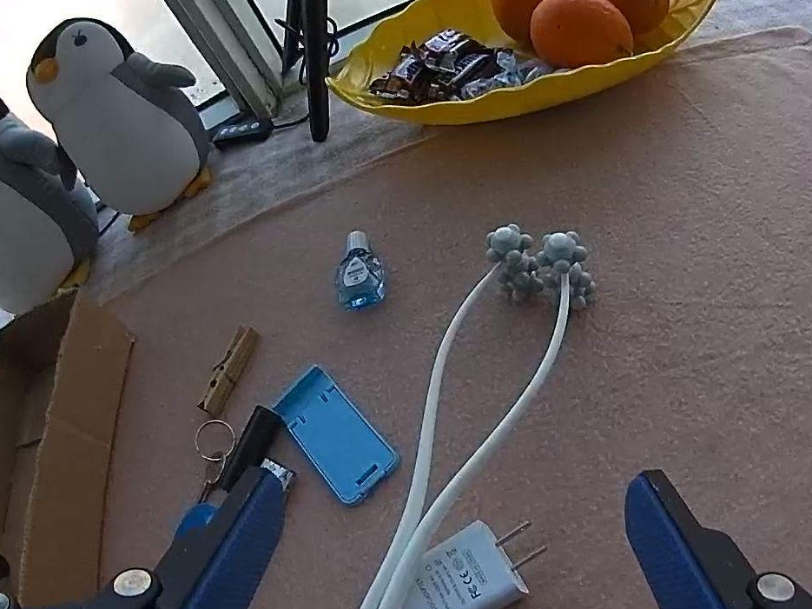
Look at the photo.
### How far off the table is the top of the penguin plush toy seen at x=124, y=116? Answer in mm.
Its top is 191 millimeters up.

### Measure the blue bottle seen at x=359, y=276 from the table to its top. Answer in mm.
It's 18 millimeters tall.

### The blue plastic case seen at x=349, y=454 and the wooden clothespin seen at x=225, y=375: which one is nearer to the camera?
The blue plastic case, it seems.

